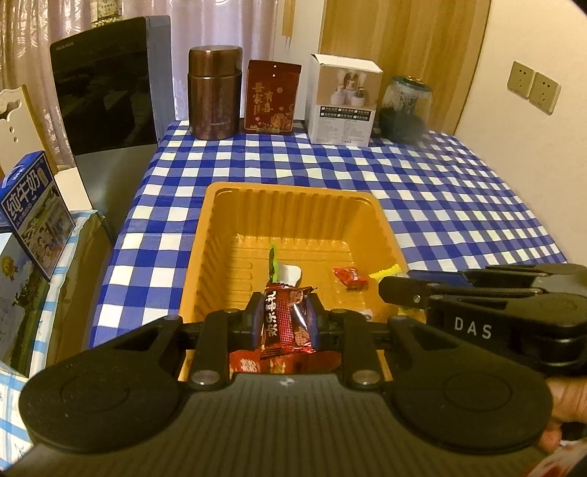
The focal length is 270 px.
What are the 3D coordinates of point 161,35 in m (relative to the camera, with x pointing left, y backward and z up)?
(0.371, -0.599, 0.587)

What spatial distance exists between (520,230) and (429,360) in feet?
1.978

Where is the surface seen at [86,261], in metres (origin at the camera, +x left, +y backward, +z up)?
(0.631, -0.698, -0.094)

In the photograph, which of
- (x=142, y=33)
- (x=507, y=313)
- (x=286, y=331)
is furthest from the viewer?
(x=142, y=33)

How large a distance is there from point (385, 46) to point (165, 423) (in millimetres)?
764

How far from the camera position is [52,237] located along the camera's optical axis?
0.564m

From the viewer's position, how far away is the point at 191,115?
52.0cm

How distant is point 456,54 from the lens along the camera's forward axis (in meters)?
0.554

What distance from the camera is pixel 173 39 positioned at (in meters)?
1.069

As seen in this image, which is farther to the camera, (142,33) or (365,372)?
(142,33)

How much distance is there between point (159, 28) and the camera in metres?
0.568

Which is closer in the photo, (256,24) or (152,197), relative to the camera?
(152,197)

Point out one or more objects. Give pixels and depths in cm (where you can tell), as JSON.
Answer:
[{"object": "small red candy", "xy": [350, 276], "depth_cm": 30.5}, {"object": "white box", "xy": [343, 101], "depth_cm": 50.8}, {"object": "dark red snack packet", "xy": [284, 319], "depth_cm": 13.5}, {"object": "glass jar", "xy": [405, 110]}, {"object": "orange plastic tray", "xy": [290, 206], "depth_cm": 34.0}, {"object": "brown canister", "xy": [215, 97], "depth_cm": 49.0}]

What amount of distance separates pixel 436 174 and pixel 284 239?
416 millimetres

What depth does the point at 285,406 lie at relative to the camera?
0.051 metres

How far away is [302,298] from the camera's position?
0.474ft

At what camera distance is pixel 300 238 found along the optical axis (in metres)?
0.363

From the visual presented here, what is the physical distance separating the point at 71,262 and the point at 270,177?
0.634 m
